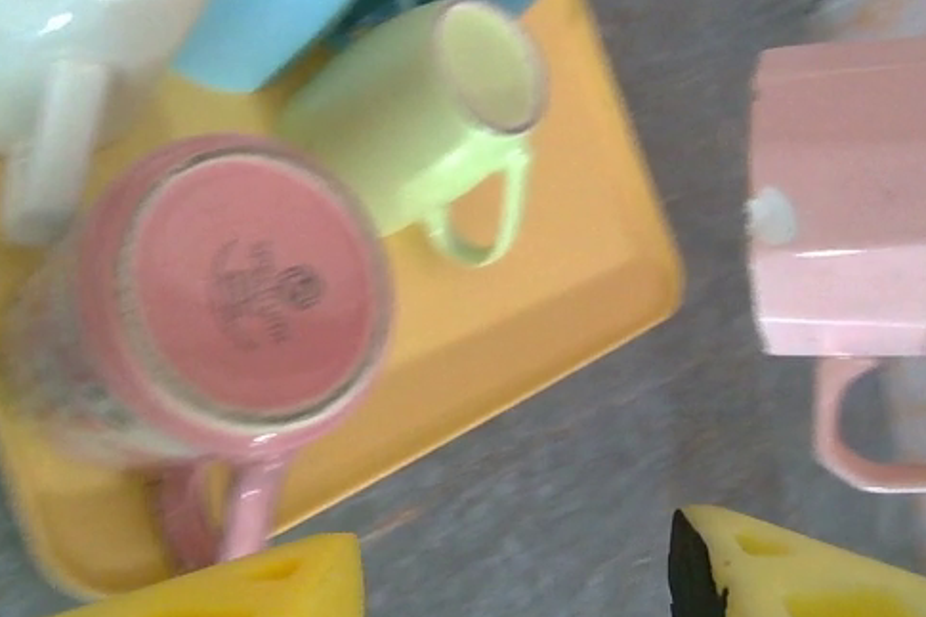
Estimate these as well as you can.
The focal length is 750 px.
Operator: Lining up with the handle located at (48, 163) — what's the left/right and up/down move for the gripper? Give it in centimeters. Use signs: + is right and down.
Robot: -13.6, -0.5
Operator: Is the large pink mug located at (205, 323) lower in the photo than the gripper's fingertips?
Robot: no
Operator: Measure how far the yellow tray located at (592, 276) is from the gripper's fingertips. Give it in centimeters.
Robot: 36.5
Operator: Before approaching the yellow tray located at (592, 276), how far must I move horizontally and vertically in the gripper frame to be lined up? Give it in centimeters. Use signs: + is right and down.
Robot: 4.7, 12.9
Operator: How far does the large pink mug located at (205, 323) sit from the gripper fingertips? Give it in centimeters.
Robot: 11.9
